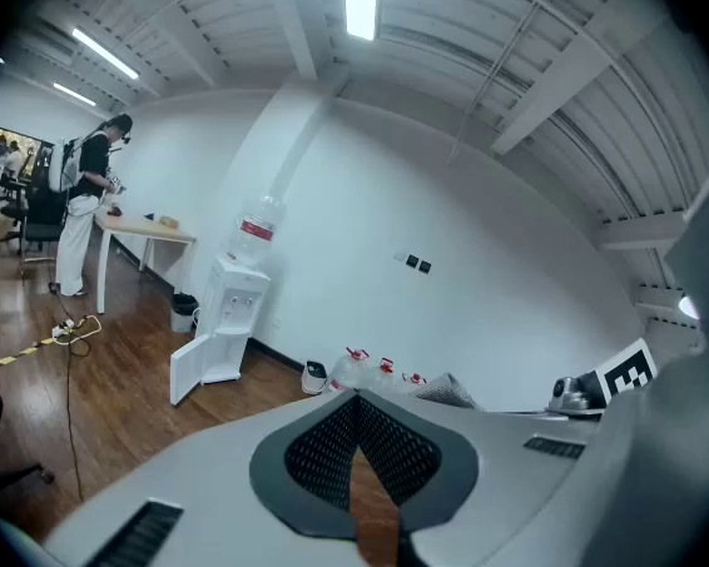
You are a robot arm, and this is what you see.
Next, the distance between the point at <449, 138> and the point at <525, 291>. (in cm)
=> about 170.4 cm
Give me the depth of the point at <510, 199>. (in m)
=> about 1.480 m
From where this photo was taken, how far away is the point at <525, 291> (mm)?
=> about 1503 mm
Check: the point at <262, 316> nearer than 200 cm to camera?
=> yes
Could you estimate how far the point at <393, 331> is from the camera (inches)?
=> about 62.7 in
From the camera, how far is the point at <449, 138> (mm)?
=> about 1499 mm
